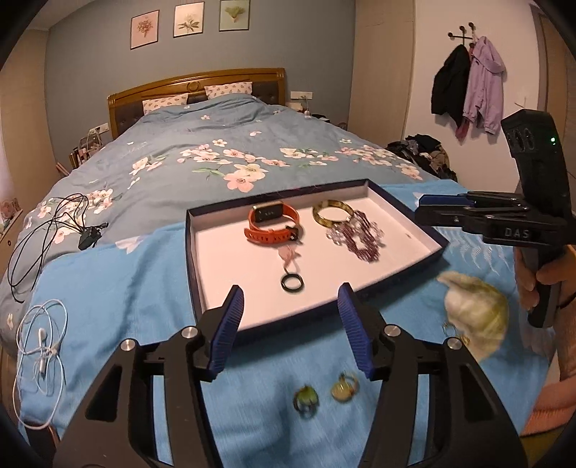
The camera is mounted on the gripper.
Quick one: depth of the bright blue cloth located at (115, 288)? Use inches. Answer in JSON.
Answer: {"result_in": 7.4}
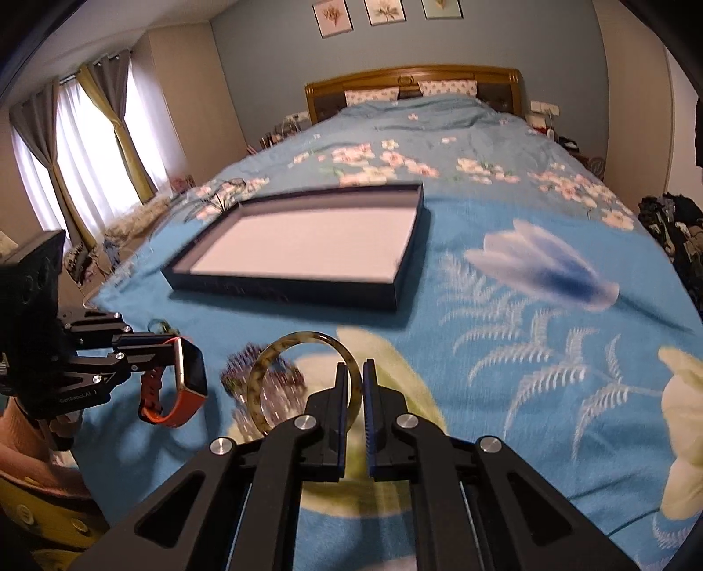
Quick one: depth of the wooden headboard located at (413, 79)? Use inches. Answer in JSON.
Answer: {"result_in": 58.7}
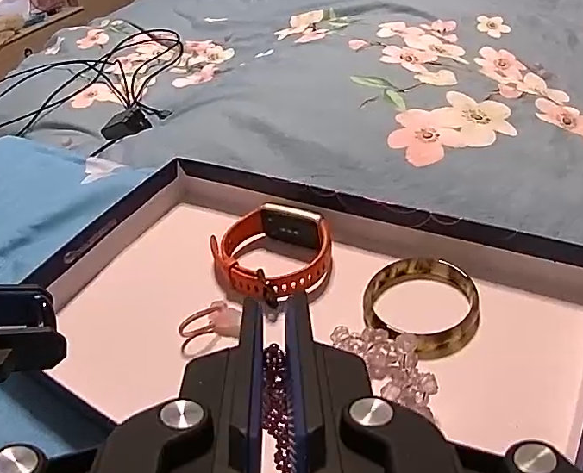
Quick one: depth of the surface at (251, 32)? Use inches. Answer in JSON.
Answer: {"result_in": 38.1}
